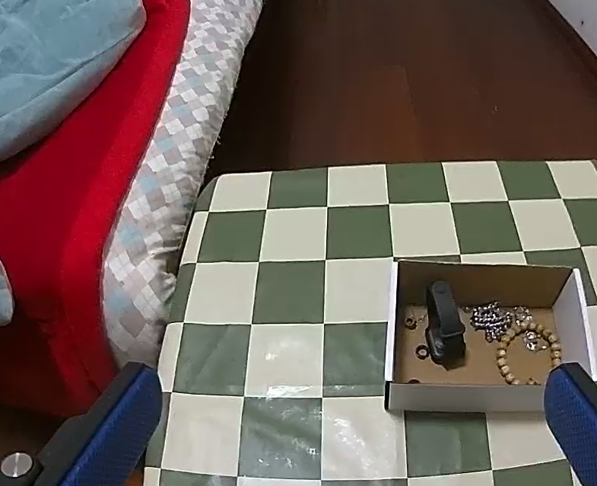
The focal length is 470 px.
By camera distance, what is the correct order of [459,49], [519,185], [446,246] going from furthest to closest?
[459,49] → [519,185] → [446,246]

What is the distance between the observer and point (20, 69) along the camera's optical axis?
67.2cm

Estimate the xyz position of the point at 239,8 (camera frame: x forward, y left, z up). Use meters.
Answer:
(1.038, 0.156, 0.569)

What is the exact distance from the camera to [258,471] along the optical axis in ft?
1.260

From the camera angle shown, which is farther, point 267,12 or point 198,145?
point 267,12

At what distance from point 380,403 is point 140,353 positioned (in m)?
0.296

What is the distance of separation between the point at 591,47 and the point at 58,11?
5.705ft

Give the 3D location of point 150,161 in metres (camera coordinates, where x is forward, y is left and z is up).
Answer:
(0.643, 0.216, 0.116)

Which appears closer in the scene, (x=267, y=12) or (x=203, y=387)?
(x=203, y=387)

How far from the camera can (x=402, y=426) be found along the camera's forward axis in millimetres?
393

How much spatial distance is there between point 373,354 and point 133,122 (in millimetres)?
498

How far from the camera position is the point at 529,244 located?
1.615 ft

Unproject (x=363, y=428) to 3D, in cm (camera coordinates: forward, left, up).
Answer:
(39.7, -5.6, -16.8)

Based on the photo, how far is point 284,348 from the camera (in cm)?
45.9

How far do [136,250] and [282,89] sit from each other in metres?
1.138

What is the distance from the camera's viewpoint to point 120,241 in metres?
0.546

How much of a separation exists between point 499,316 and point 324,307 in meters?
0.181

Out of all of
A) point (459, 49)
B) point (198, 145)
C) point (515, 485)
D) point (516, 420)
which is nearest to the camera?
point (515, 485)

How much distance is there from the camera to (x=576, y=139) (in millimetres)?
1224

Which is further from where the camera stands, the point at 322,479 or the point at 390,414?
the point at 390,414

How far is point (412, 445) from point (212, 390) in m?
0.197

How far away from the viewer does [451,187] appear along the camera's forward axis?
1.848ft

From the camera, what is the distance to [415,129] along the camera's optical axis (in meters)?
1.327
